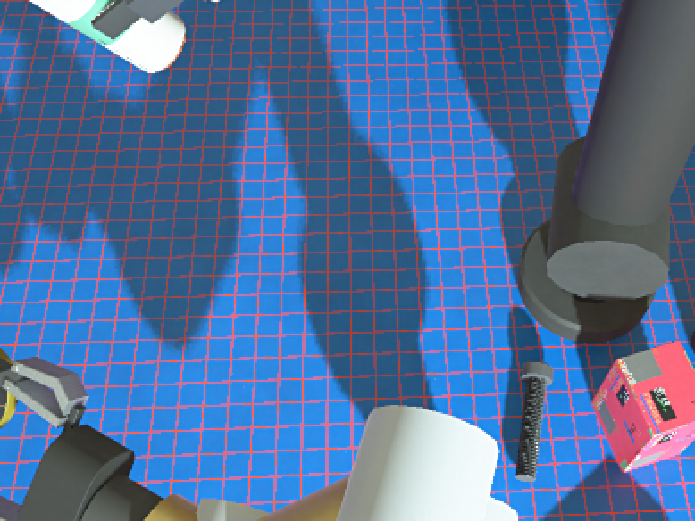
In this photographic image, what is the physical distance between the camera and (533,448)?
0.792 meters

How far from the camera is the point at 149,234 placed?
0.955m

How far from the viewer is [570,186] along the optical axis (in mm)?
764

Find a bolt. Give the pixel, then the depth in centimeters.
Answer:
(531, 418), 80.5 centimeters

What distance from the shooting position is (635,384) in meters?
0.721

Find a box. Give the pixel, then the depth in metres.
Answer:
(653,405), 0.711 metres

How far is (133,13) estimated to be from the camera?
0.650 m
